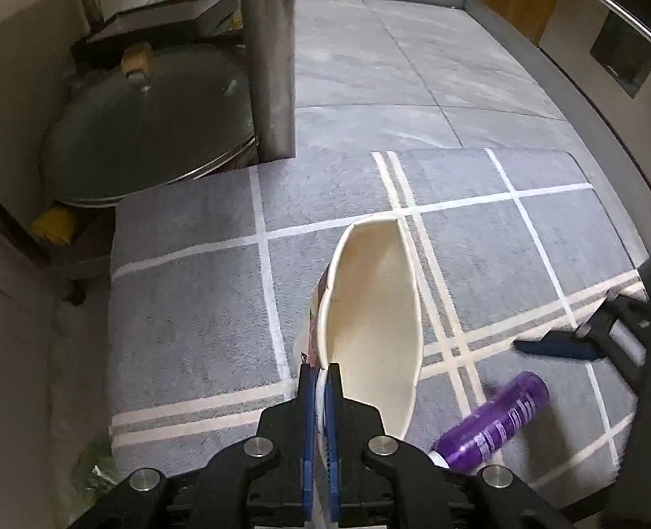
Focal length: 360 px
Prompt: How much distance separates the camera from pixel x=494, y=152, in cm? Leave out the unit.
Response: 35.2

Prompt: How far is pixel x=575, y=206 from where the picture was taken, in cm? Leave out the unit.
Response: 32.7

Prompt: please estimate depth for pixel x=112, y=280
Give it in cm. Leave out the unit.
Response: 25.7

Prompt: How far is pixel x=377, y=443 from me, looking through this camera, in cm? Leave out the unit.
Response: 7.4

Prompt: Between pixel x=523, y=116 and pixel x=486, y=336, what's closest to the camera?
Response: pixel x=486, y=336

